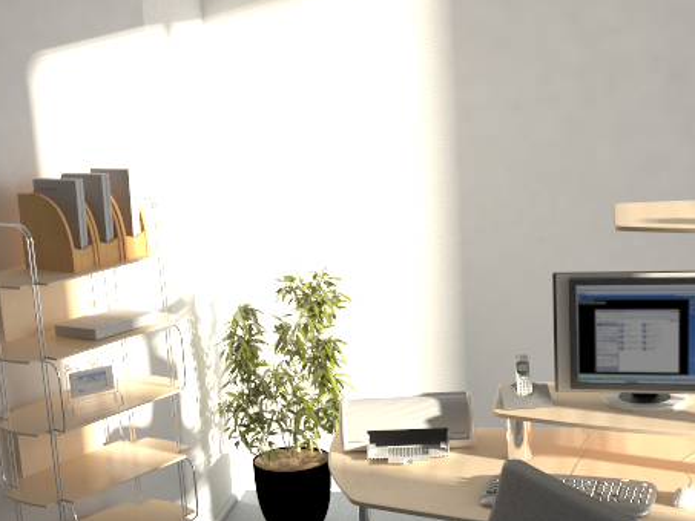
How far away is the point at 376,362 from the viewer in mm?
6072

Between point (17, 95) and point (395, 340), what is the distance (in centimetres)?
214

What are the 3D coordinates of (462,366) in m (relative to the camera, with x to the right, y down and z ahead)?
(0.50, 0.47, 6.01)

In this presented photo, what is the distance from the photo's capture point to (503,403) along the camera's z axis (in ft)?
14.2

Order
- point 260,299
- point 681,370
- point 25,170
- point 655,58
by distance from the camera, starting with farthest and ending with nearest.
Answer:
1. point 260,299
2. point 655,58
3. point 25,170
4. point 681,370

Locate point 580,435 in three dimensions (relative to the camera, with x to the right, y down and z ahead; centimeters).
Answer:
(75, 57, 451)

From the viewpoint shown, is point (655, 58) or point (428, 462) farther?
point (655, 58)

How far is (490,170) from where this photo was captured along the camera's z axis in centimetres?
582

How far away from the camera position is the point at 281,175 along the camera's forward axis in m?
5.98

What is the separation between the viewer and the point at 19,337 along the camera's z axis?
15.2 feet

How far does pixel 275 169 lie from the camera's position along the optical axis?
5.98 m

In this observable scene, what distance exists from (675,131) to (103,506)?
8.89 ft

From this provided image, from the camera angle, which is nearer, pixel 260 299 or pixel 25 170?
pixel 25 170

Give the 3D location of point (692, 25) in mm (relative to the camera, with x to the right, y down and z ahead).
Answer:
(1325, -905, 5583)

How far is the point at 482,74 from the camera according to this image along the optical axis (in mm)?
5753

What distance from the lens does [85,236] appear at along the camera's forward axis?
4478mm

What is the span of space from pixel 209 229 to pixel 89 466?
4.83 feet

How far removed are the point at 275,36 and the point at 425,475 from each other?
7.79 feet

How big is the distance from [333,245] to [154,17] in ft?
4.37

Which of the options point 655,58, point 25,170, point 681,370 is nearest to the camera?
point 681,370

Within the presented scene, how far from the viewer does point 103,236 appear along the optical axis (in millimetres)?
4570

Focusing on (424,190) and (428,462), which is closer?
(428,462)

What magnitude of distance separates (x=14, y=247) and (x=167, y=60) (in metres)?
1.13
